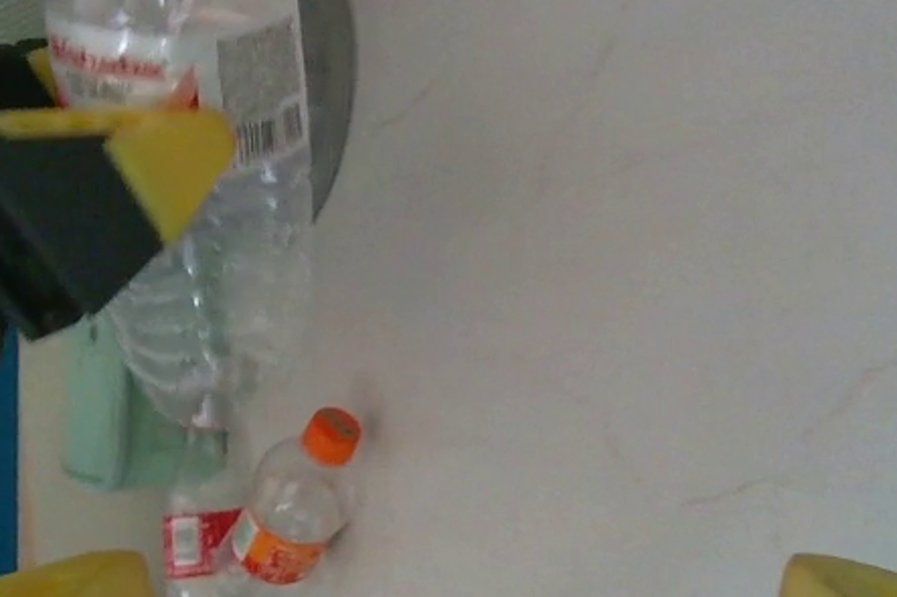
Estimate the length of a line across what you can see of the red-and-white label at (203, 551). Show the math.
Real span ≈ 4.3 cm
Edges: (200, 512), (205, 573)
Apparent span = √((205 - 200)² + (573 - 512)²) = 61 px
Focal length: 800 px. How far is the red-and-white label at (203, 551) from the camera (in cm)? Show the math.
Distance from the camera = focal length · real span / apparent span = 800 · 4.3 / 61 = 56.4 cm
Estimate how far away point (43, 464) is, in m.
0.774
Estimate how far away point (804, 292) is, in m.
0.253
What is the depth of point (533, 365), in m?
0.357
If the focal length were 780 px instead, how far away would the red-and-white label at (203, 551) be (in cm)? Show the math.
Distance from the camera = focal length · real span / apparent span = 780 · 4.3 / 61 = 55.0 cm
